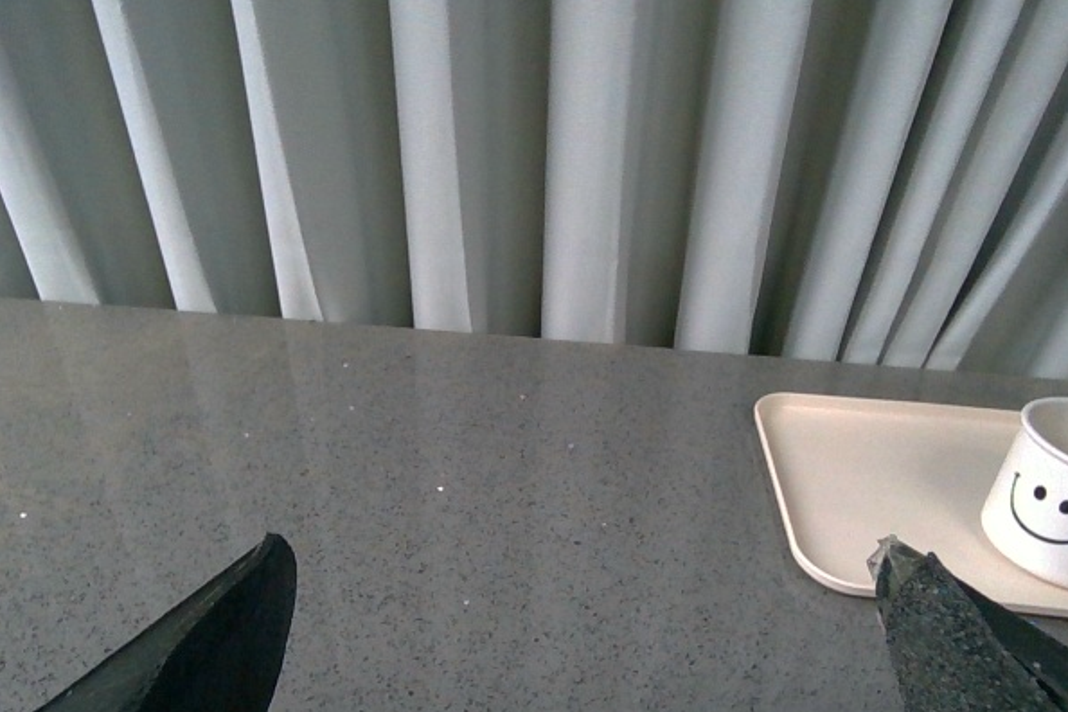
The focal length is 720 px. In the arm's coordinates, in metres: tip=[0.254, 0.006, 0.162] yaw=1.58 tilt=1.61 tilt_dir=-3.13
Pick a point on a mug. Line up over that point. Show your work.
Mug: pixel (1038, 509)
Spot straight below the gripper: below the image
Gap right in the image ≈ 0.300 m
Gap up in the image ≈ 0.259 m
Image right, in the arm's axes = (cos(yaw), sin(yaw)) = (cos(1.58), sin(1.58)) = (-0.009, 1.000)
Image up, in the arm's axes = (-sin(yaw), cos(yaw)) = (-1.000, -0.009)
Move = gap right × image right + gap up × image up = 0.300 × (-0.009, 1.000) + 0.259 × (-1.000, -0.009) = (-0.262, 0.298) m
Goal = tip + move = (0.254, 0.006) + (-0.262, 0.298) = (-0.008, 0.304) m
Length of the move = √((-0.262)² + 0.298²) = 0.397 m
Lined up to begin with (within 0.02 m)? 0.397 ≥ 0.02, so no
